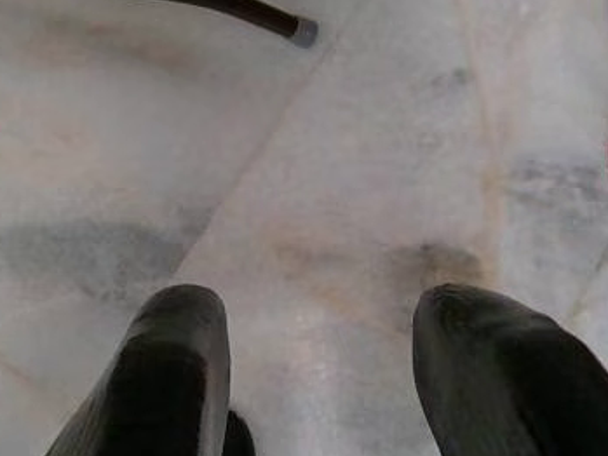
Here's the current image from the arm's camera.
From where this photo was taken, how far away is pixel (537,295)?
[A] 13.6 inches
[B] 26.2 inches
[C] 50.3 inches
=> B
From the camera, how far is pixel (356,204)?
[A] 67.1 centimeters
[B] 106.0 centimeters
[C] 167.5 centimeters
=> A
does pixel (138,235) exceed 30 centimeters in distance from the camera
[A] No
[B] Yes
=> B
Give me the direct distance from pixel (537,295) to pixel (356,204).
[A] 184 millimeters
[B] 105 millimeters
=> A
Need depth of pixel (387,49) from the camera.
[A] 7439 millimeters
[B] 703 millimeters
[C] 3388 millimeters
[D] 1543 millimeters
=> B
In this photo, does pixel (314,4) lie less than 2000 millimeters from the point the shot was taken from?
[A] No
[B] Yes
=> B
